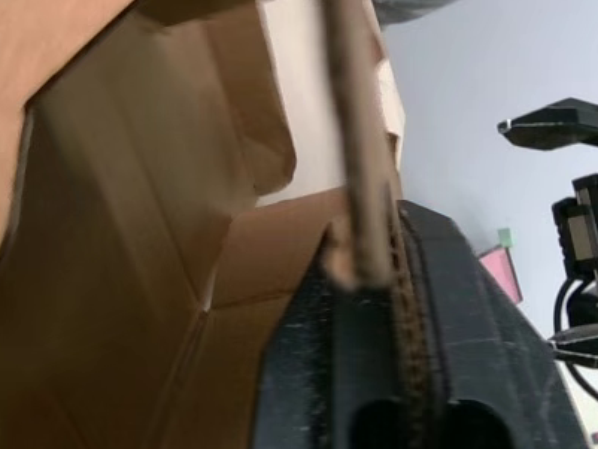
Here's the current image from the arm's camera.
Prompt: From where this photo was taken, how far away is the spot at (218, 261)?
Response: Looks like 19.2 centimeters.

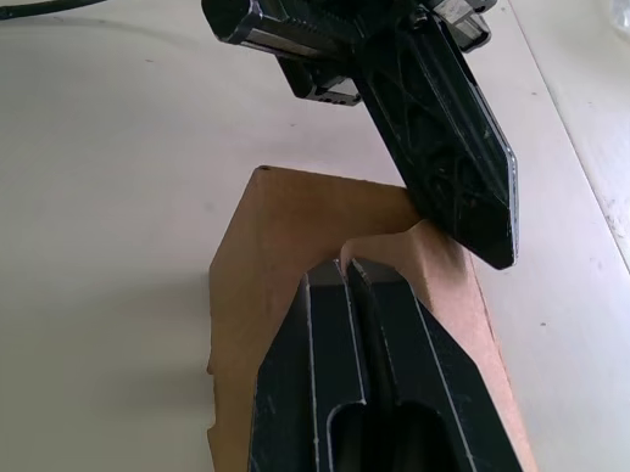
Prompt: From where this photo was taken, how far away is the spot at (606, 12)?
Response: Looks like 37.5 centimeters.

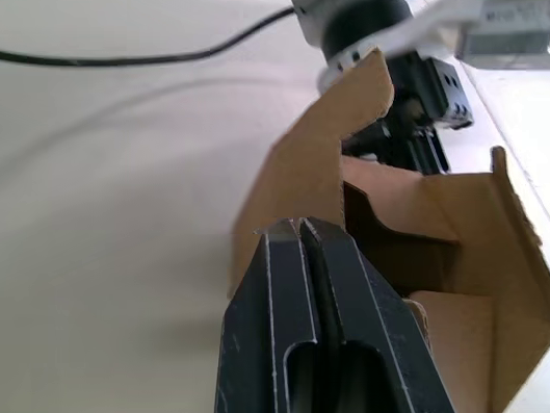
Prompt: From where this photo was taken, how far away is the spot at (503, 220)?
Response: Looks like 12.1 centimeters.

